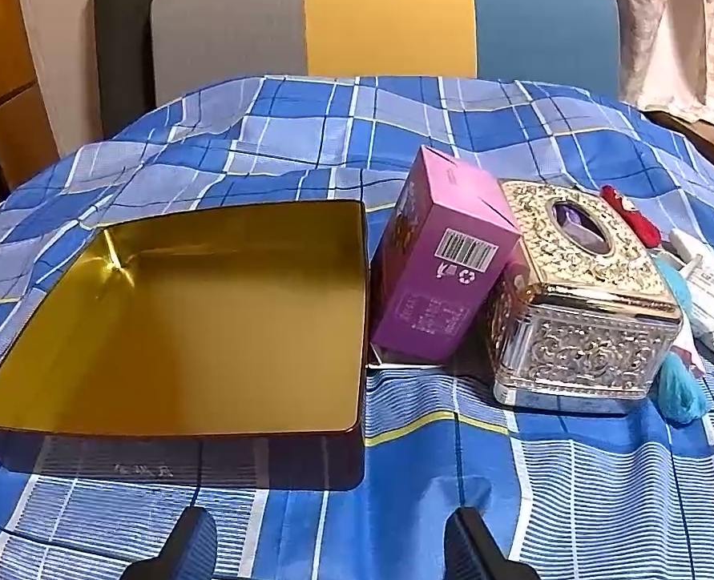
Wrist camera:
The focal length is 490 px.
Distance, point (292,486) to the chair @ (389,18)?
about 41.6 inches

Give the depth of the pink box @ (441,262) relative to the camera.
about 11.9 inches

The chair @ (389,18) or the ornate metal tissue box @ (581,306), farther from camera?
the chair

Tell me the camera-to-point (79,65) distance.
about 49.8 inches

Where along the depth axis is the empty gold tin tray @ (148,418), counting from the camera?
about 12.7 inches

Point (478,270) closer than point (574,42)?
yes

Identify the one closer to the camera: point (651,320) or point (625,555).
point (625,555)

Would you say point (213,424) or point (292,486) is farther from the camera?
point (213,424)

